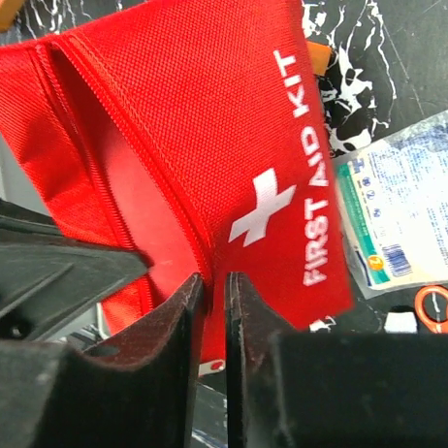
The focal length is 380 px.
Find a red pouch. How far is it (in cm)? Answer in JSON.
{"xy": [162, 123], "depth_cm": 12.3}
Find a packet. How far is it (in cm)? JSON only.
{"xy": [442, 198], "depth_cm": 21.5}
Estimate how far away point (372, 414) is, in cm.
3.0
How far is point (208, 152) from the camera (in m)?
0.134
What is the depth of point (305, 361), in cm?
3.3
